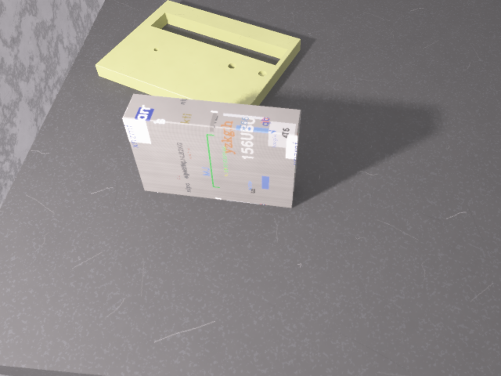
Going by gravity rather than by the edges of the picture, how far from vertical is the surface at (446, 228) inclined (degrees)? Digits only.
90

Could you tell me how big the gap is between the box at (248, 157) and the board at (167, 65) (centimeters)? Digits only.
6.8

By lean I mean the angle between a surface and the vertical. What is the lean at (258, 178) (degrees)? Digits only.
0

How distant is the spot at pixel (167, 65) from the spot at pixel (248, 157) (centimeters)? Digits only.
21.7

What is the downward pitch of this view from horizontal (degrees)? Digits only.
52

